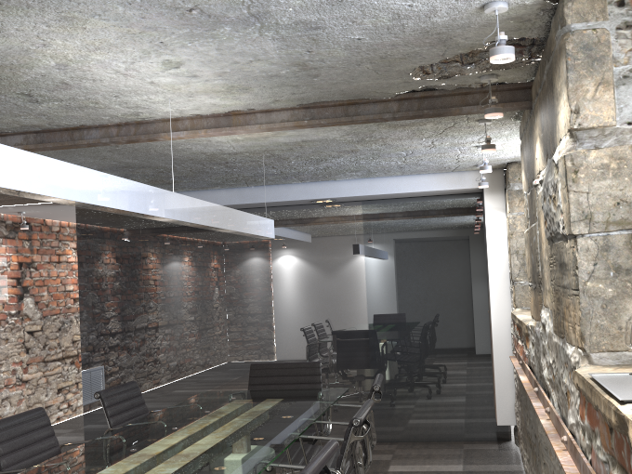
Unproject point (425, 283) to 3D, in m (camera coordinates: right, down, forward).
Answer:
(0.90, 0.38, 6.78)

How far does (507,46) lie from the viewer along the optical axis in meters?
2.46

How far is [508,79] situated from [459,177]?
2.96m

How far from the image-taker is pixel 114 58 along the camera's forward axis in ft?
9.31

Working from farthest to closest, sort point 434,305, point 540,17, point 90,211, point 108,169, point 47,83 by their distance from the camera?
point 90,211, point 434,305, point 108,169, point 47,83, point 540,17

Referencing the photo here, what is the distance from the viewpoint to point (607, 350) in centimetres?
234

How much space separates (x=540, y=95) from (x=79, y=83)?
175 cm

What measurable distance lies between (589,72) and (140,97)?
185 cm

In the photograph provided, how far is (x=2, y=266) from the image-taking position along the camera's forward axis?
618cm

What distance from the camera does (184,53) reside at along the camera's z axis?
2824 millimetres

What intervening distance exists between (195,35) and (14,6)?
1.88ft

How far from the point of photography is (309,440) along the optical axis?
15.5 feet

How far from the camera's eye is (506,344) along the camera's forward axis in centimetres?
627

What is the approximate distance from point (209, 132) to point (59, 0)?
5.20 feet

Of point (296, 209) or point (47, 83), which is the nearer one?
point (47, 83)

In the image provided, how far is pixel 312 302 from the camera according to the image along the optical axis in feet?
22.9

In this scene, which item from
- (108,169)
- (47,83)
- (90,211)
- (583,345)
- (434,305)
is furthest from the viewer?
(90,211)

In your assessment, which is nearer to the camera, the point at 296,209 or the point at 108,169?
the point at 108,169

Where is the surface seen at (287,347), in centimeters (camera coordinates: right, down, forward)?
(-24, 94, 700)

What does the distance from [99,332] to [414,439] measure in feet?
9.55

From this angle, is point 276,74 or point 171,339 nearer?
point 276,74

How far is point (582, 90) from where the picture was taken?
2344 mm

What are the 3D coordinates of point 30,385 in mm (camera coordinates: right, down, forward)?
(-2256, 1170, 6463)
